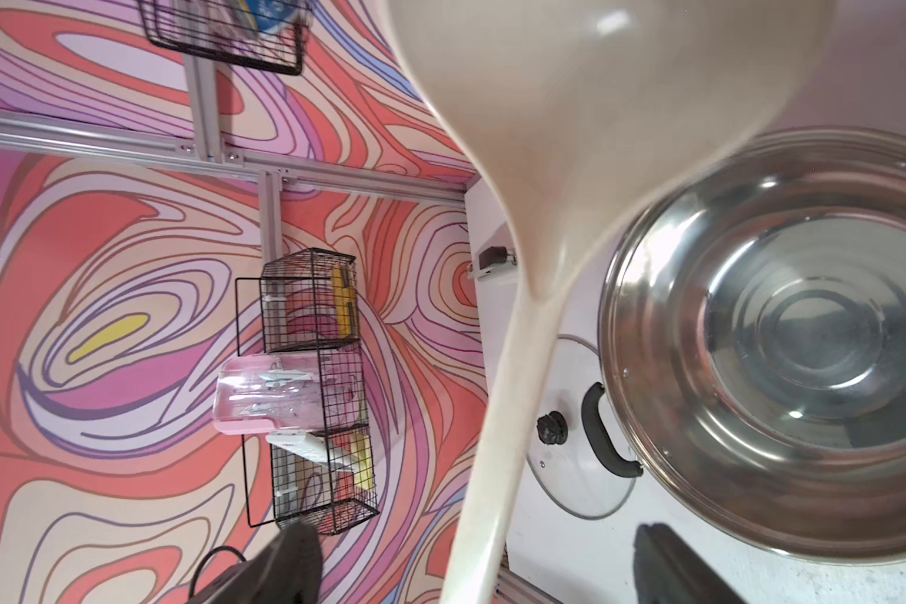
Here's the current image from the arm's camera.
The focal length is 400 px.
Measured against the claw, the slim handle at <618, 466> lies right.
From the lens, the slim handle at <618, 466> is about 36.9 centimeters away.
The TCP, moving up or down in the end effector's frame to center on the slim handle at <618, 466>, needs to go 18.9 centimeters down.
